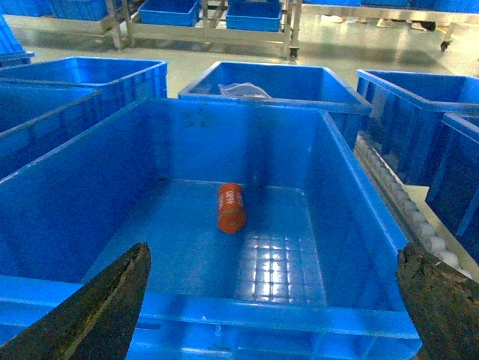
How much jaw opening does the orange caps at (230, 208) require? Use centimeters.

~4.2 centimeters

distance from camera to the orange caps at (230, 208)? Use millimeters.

~457 millimeters

